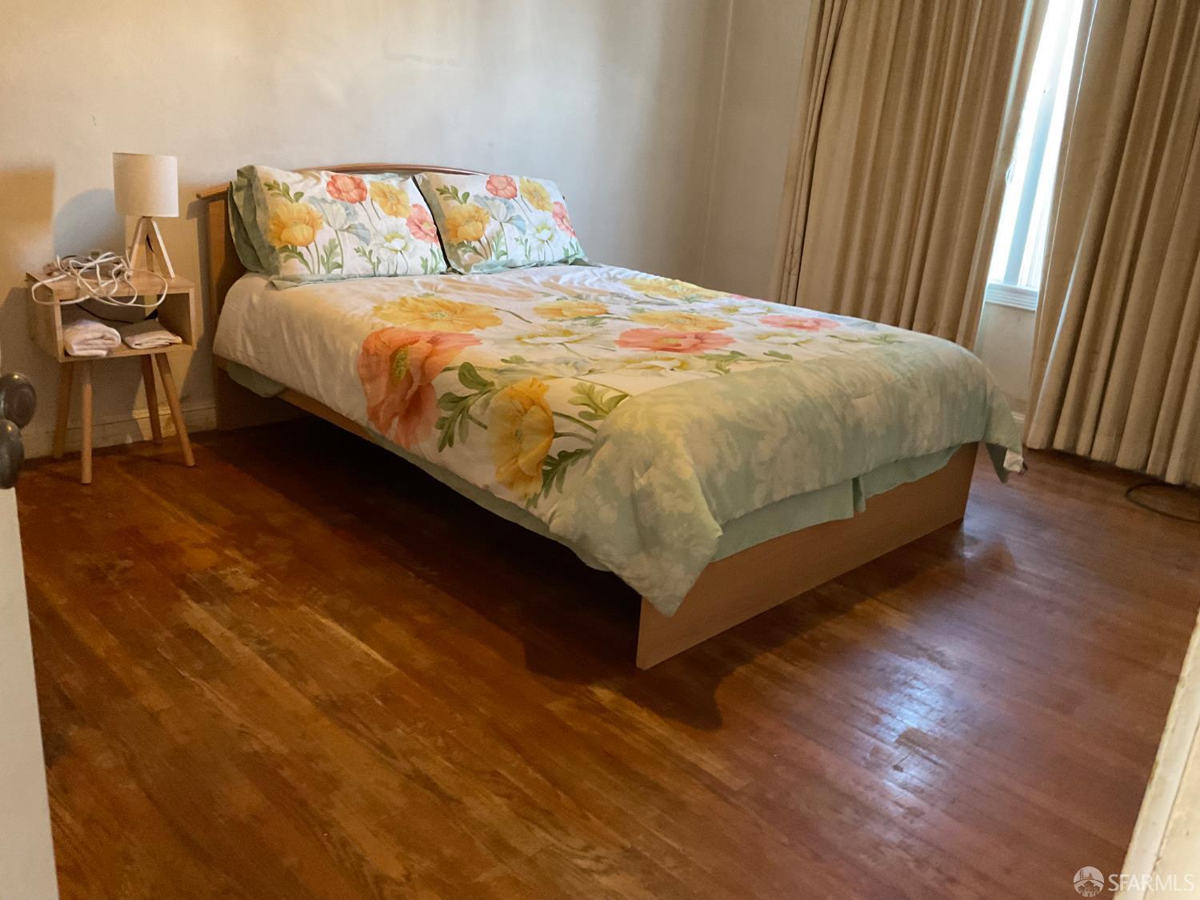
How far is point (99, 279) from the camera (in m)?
2.879
